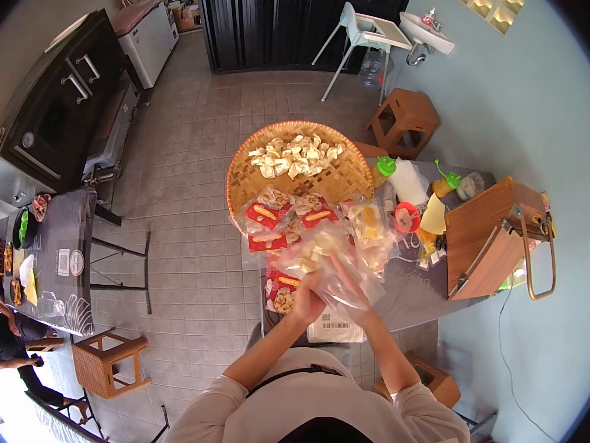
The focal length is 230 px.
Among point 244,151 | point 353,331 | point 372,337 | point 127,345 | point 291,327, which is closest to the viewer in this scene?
point 372,337

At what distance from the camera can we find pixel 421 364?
104.3cm

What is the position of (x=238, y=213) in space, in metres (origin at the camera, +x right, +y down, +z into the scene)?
(-0.158, -0.024, 0.626)

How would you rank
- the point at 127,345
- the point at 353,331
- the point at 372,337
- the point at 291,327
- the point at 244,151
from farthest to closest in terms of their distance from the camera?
the point at 127,345, the point at 244,151, the point at 353,331, the point at 291,327, the point at 372,337

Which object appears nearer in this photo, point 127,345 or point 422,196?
point 422,196

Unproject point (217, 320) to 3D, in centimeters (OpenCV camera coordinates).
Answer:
(-46.7, 60.0, 122.6)

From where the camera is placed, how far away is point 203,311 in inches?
48.52

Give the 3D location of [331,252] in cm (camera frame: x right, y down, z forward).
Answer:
(6.7, 5.7, 41.2)

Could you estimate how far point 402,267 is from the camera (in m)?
0.68

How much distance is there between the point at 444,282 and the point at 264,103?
178.0cm

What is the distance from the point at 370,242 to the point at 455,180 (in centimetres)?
42.0

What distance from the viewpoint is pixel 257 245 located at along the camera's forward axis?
1.892 ft

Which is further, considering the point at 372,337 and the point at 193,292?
the point at 193,292

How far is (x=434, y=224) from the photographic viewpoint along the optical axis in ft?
2.34

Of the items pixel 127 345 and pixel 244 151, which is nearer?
pixel 244 151

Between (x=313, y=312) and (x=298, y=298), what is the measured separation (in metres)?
0.04

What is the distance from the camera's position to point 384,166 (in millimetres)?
637

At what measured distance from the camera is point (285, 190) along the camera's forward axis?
69.6 centimetres

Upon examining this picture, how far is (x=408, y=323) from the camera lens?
0.63 m

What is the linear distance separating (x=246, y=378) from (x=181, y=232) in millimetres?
1227

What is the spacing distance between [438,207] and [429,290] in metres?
0.30

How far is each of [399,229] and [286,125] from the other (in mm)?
505

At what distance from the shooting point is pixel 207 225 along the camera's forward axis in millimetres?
1406
